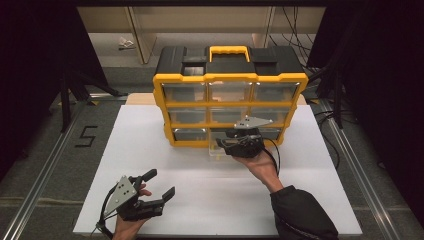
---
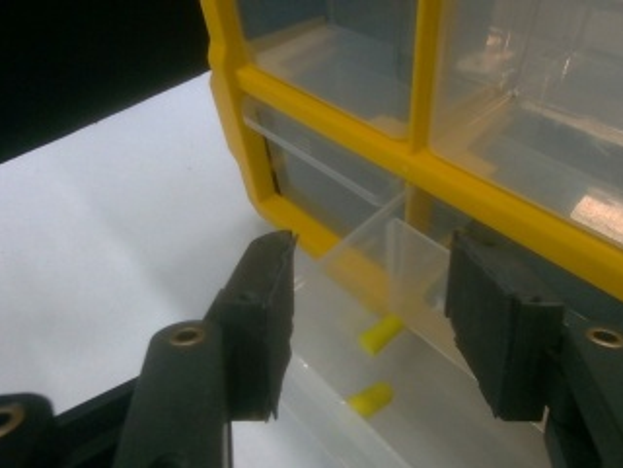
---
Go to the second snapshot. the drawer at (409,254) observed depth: 7.0 inches
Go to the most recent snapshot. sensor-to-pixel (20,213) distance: 14.0 inches
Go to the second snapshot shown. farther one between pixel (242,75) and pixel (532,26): pixel (242,75)
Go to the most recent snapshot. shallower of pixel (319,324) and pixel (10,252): pixel (319,324)
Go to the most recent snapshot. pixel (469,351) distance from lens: 3.5 inches
